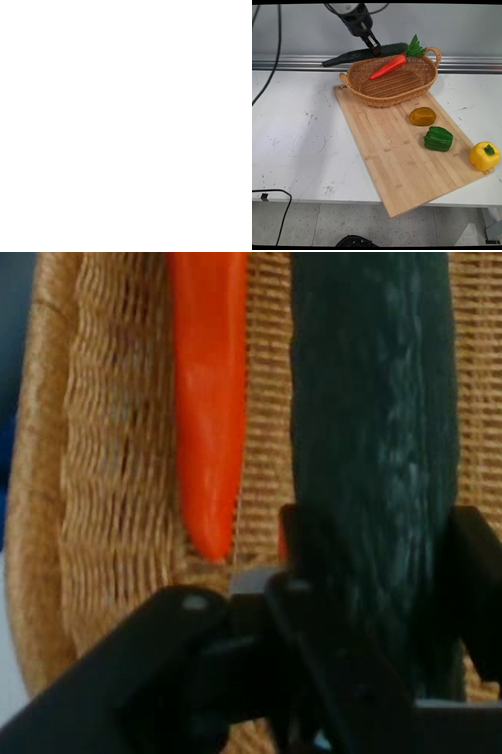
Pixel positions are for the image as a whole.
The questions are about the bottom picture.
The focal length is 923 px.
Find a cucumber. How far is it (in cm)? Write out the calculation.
Position in the image: (373, 329)
Endpoints: (292, 363), (453, 357)
Apparent size = sqrt((453 - 292)**2 + (363 - 357)**2) = 161 px
Actual size ~ 2.9 cm
Distance from the camera = focal length * actual size / apparent size = 923 * 2.9 / 161 = 16.6 cm
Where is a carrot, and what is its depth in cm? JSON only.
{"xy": [206, 298], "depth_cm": 34.5}
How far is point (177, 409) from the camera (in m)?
0.351
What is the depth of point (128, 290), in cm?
36.5
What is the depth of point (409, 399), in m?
0.161
